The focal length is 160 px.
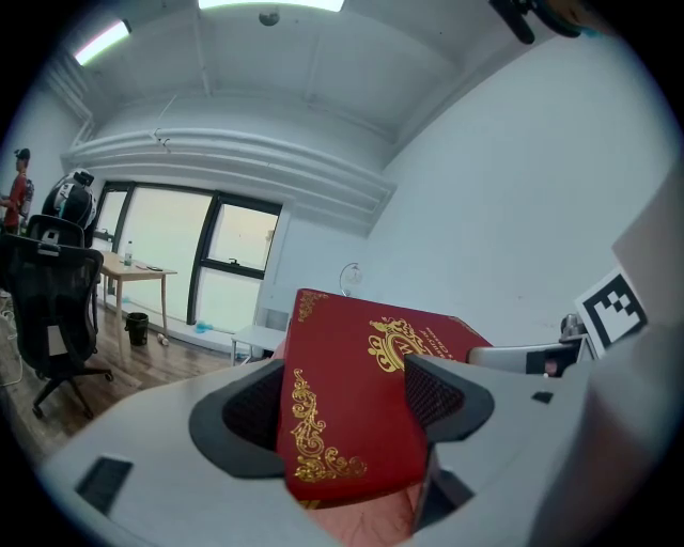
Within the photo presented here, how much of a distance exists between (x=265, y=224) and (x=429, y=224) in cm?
175.2

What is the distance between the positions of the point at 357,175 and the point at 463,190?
94.3 centimetres

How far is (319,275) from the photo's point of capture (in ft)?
5.58

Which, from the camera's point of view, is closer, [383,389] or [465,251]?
[383,389]

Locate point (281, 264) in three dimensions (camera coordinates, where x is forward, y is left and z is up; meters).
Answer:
(1.598, 0.651, 0.115)

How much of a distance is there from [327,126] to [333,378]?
239.8 cm

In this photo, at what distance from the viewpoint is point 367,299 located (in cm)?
154.8

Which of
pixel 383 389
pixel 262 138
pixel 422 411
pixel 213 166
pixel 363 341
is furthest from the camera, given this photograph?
pixel 213 166

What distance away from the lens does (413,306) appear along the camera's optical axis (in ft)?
3.14

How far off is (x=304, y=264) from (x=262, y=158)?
115.9 cm

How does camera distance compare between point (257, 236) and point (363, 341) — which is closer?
point (363, 341)

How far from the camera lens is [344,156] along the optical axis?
1.61m

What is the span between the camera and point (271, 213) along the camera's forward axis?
69.88 inches

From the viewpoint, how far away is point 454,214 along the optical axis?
770mm

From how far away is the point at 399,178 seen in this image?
55.78 inches

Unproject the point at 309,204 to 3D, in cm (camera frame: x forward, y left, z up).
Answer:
(168.3, 39.1, 79.0)

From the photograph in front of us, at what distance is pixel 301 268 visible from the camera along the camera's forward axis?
1652 millimetres
